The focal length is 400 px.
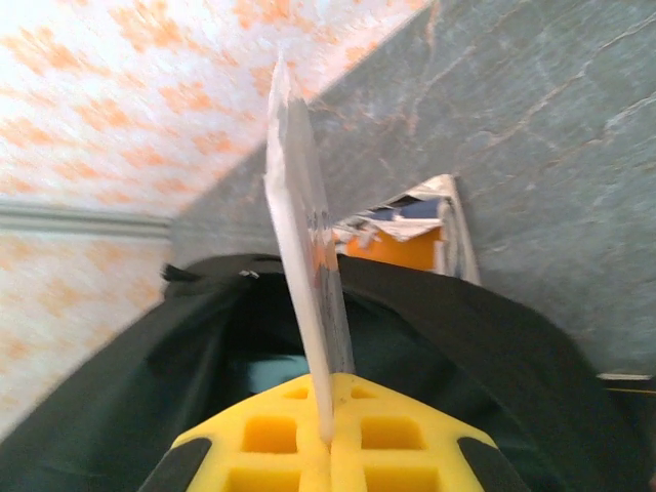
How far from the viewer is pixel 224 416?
70 mm

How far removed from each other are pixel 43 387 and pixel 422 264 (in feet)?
1.909

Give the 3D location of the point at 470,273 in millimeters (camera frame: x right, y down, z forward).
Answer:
(94, 21, 272)

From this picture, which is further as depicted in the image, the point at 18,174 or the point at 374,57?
the point at 18,174

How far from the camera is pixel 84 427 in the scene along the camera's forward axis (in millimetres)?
196

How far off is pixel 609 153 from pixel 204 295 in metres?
0.246

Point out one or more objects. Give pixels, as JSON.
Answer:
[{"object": "packet", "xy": [302, 247]}]

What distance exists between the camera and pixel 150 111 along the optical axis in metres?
0.420

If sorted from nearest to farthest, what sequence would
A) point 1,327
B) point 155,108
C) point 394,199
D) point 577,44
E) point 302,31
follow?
point 577,44 < point 394,199 < point 302,31 < point 155,108 < point 1,327

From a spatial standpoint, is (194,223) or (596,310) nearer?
(596,310)

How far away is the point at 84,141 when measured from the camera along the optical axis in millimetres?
457

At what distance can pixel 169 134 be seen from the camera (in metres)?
0.467

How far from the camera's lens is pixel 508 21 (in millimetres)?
265

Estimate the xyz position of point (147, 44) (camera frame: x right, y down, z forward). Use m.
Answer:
(-0.156, -0.167, 0.334)

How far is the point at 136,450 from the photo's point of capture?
205 mm

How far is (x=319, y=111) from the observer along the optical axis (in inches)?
16.00

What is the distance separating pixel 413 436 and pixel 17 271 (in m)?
0.693

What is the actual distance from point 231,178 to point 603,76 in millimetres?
426
